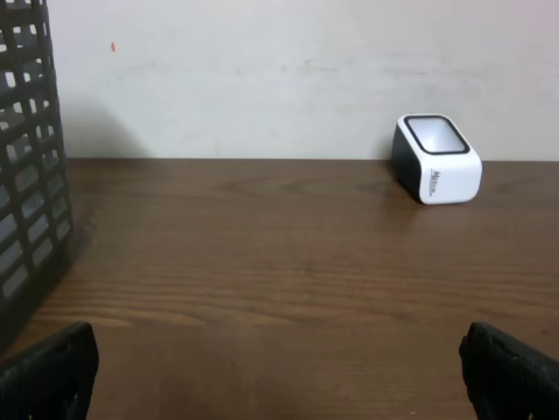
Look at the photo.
> Compute the depth difference, the surface at column 226, row 49 minus the surface at column 333, row 288. Roughly is fine.
7 inches
> Where along the depth axis is the wall at column 274, row 70, counting from the camera? Roughly is fine.
22 inches
> For this photo, is the surface at column 493, row 385 or the surface at column 125, row 61 closer to the camera?
the surface at column 493, row 385
> How far does the camera sit from the surface at column 427, row 32? Roughly is fine.
21 inches
> What's the spatial distance between the wall at column 274, row 70 and the surface at column 333, row 288? Roughly is fine.
14 inches
> Range to the surface at column 509, row 191? Roughly is fine.
22 inches
> depth of the surface at column 118, row 40
Roughly is fine.
21 inches
